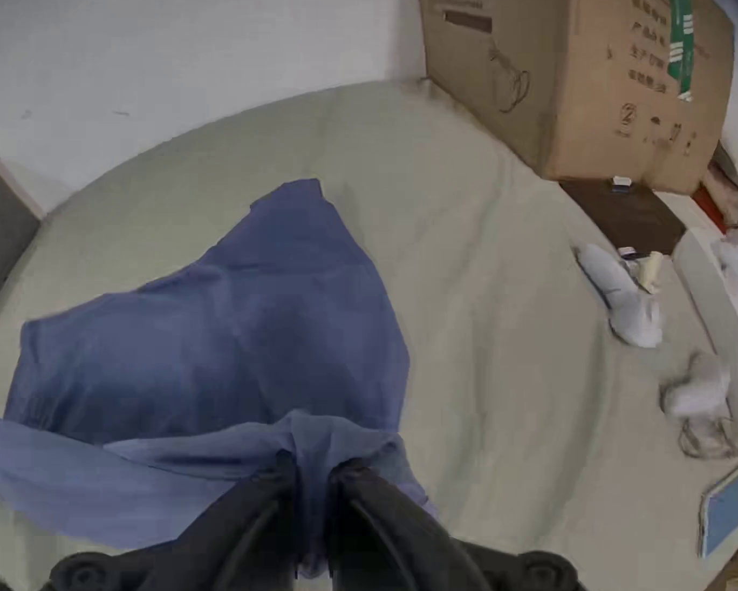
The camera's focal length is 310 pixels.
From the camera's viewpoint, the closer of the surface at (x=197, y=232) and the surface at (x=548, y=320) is the surface at (x=548, y=320).
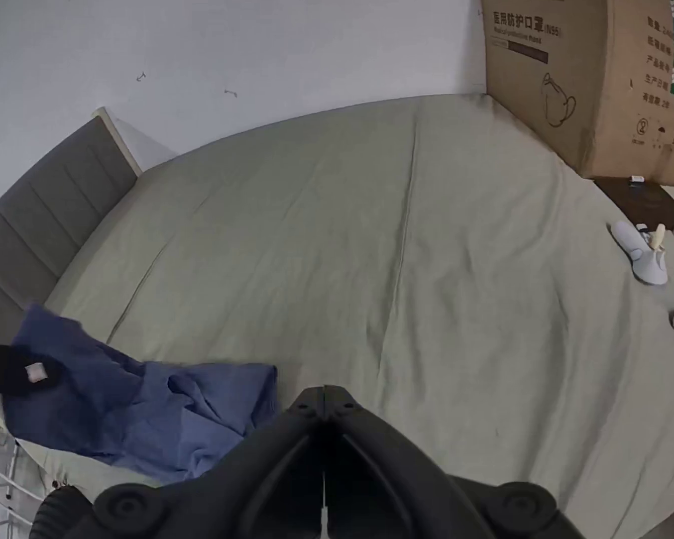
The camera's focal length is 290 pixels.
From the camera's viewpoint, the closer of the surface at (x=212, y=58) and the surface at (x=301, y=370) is the surface at (x=301, y=370).
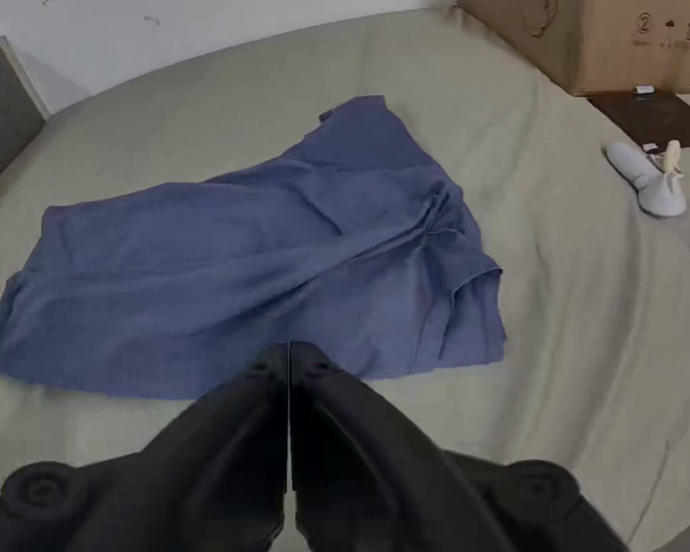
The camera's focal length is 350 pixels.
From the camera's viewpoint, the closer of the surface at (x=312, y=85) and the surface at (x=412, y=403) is the surface at (x=412, y=403).
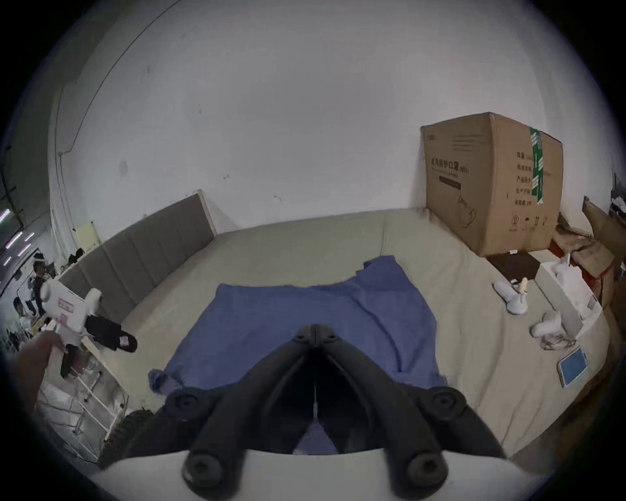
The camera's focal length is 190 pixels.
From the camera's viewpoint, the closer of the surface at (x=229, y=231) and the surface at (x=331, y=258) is the surface at (x=331, y=258).
